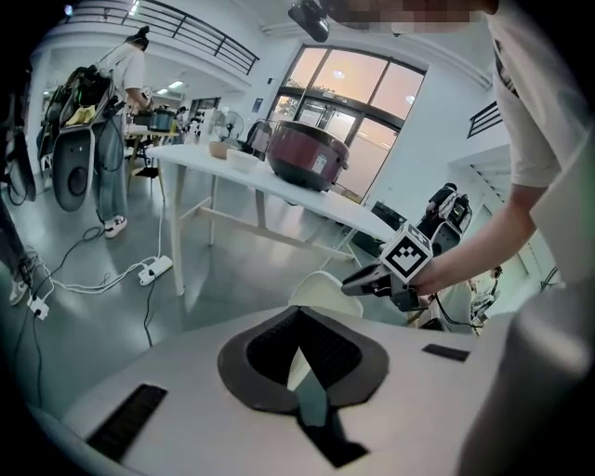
### Range to point (169, 200)? (Unit: feet) A rough figure will do. Write numbers in words.
four feet

### Range to point (202, 185)? (Unit: feet) A rough figure will do. Write numbers in words.
six feet

### Range to point (387, 200)? (Unit: feet) A rough figure will do. Write numbers in words.
nine feet

### Range to point (356, 164)? (Unit: feet) A rough figure will do. Write numbers in words.
ten feet

### Range to point (417, 214)? (Unit: feet) A rough figure will do. Write numbers in words.
eight feet

